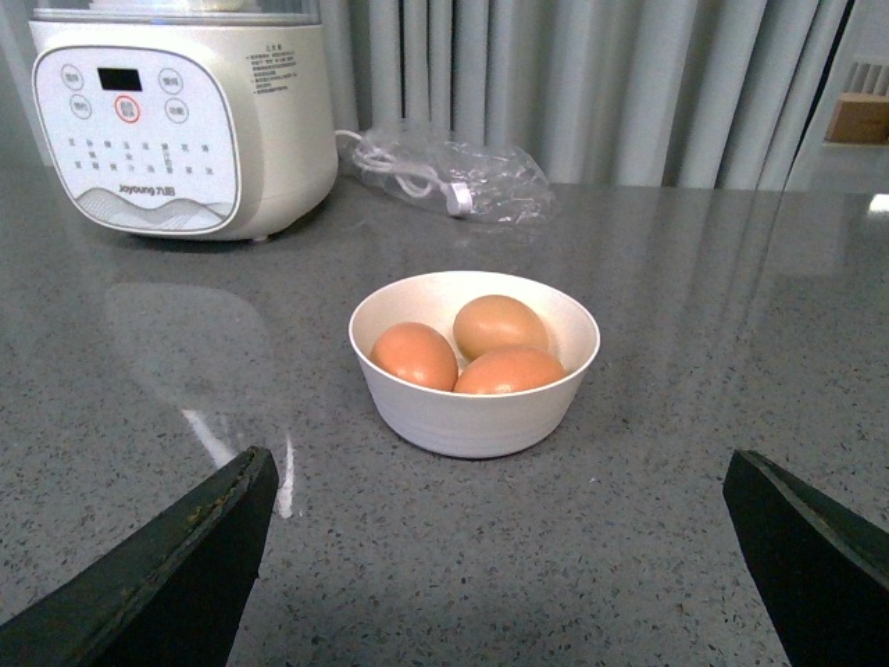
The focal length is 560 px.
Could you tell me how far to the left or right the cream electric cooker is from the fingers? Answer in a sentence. With respect to the gripper tips, the lateral displacement of the cream electric cooker is 197 mm to the left.
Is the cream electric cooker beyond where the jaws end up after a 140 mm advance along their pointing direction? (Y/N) Y
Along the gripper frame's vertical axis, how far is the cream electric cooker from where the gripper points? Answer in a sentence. In the wrist view, the vertical jog that puts the tool tip in line with the cream electric cooker is 5 mm up.
